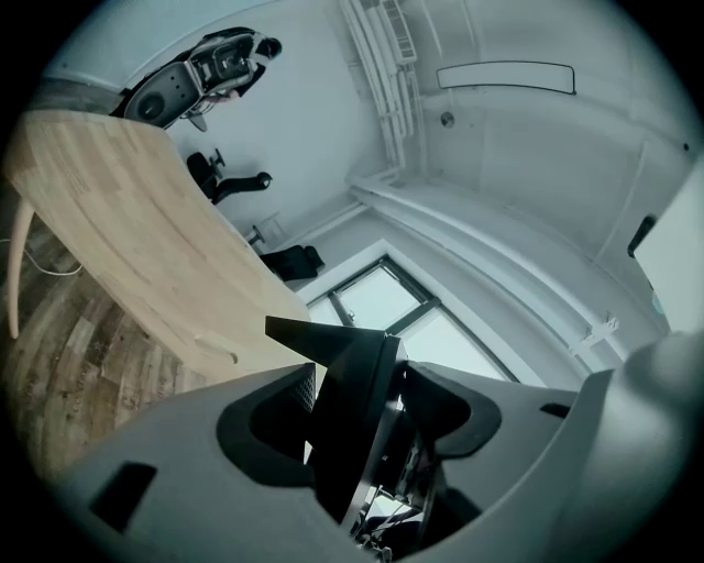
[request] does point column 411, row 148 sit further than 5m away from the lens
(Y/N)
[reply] N.
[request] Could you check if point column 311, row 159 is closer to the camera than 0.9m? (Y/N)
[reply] N.
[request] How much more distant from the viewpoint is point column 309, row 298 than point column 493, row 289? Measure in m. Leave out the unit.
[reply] 0.92
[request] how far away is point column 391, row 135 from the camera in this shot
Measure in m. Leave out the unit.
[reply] 1.97
